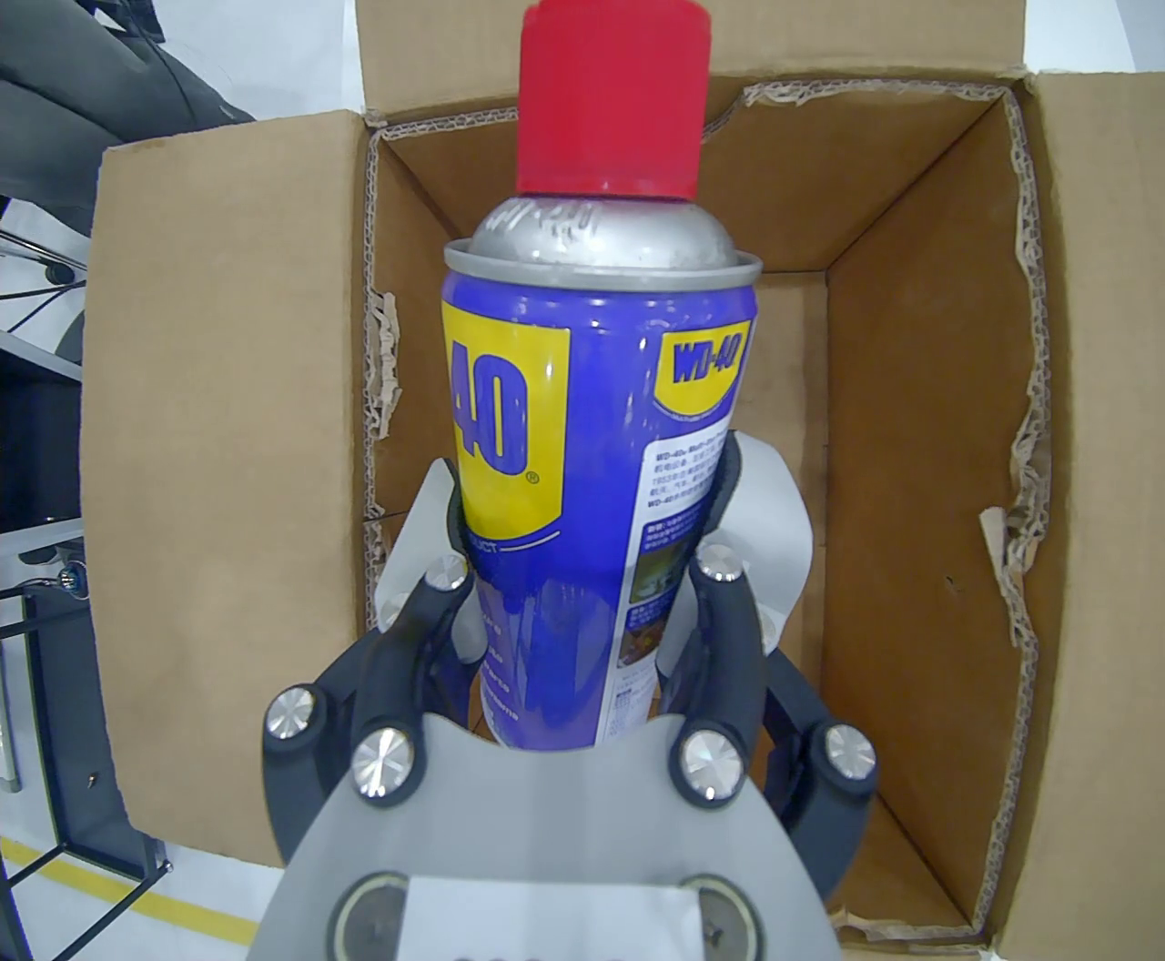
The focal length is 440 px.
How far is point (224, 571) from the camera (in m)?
0.16
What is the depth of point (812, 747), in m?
0.07
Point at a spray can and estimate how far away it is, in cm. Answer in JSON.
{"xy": [584, 400], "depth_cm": 7.0}
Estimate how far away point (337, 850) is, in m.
0.05
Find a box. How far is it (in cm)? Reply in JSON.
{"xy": [921, 473], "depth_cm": 18.1}
